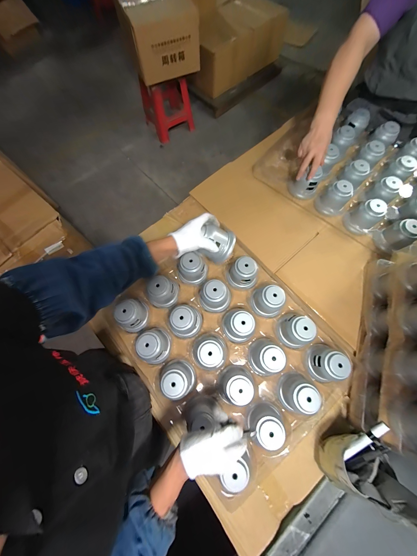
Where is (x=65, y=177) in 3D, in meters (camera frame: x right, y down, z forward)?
(-1.364, -0.959, 1.889)

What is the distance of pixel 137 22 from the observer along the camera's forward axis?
1135 millimetres

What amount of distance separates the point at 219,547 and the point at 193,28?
8.727ft

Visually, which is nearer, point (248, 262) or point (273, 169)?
point (248, 262)

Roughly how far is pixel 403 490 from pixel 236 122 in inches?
93.01

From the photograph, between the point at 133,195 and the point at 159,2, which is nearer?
the point at 159,2

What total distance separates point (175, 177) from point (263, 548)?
6.639 feet

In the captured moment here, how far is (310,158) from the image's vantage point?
1.913ft

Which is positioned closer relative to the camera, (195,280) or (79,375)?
(79,375)

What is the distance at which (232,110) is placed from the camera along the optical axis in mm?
1888

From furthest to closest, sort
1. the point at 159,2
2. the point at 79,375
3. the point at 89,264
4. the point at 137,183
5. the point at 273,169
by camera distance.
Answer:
the point at 137,183
the point at 159,2
the point at 273,169
the point at 89,264
the point at 79,375

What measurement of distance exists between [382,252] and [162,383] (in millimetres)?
726

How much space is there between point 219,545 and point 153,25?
8.551 ft

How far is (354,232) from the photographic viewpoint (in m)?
0.626

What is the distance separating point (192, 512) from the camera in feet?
3.253

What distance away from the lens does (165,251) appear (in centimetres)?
43.4

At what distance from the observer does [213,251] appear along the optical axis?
0.457m

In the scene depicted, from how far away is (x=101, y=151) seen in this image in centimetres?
179.0

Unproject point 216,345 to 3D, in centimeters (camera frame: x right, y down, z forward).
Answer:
(1.8, 16.4, 48.3)

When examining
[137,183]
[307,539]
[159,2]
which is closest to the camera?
[307,539]

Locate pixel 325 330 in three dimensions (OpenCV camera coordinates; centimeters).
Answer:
(31.1, 14.0, 53.3)

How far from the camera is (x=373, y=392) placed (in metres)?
0.480

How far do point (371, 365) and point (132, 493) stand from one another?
57.3 centimetres
